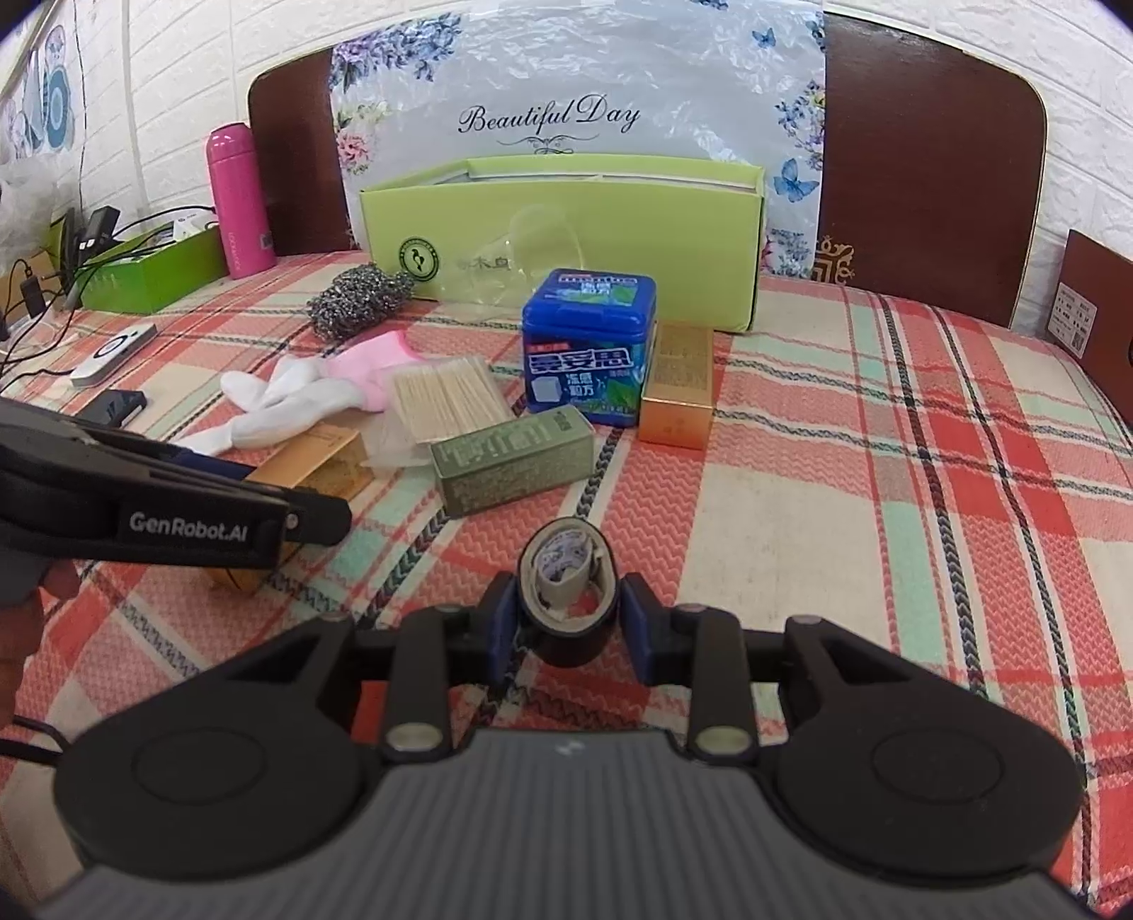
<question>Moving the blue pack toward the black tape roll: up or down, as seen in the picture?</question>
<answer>down</answer>
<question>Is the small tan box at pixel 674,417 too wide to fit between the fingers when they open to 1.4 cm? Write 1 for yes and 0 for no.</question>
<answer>1</answer>
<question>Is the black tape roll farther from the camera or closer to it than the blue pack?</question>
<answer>closer</answer>
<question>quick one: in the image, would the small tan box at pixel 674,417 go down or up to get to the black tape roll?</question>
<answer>down</answer>
